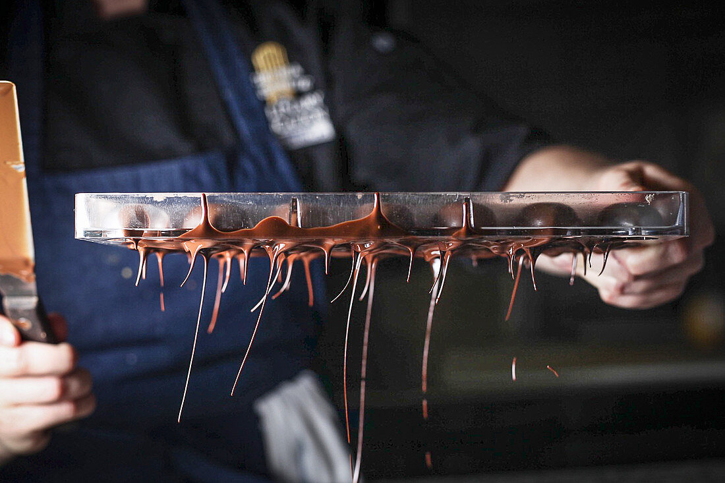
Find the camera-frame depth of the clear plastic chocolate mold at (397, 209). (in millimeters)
roughly 314 mm

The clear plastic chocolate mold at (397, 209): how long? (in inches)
roughly 11 in

